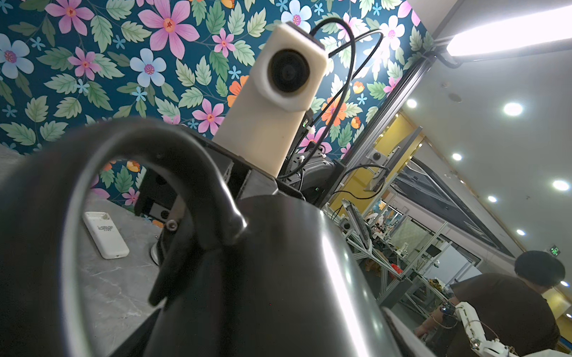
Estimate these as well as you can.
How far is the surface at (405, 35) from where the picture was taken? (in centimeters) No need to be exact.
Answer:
78
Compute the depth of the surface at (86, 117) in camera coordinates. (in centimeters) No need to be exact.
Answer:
62
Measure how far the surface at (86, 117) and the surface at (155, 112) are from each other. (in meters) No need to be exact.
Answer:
0.17
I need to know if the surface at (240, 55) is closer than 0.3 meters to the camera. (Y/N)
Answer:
N.
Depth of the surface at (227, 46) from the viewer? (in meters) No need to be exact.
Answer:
0.66
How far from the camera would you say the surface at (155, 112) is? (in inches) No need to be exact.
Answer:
26
